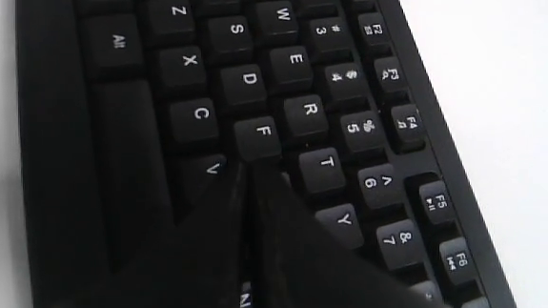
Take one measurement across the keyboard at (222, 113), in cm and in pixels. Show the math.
Real size: about 14.8 cm
Endpoints: (20, 115), (441, 111)
Apparent size = sqrt((441 - 20)^2 + (115 - 111)^2) = 421 px
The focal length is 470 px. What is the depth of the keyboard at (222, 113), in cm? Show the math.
Distance = focal length * real size / apparent size = 470 * 14.8 / 421 = 16.5 cm
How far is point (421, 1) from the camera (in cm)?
22.6
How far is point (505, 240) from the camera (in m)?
0.193
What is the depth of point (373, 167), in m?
0.161
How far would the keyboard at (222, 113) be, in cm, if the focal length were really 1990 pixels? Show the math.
Distance = focal length * real size / apparent size = 1990 * 14.8 / 421 = 70.0 cm
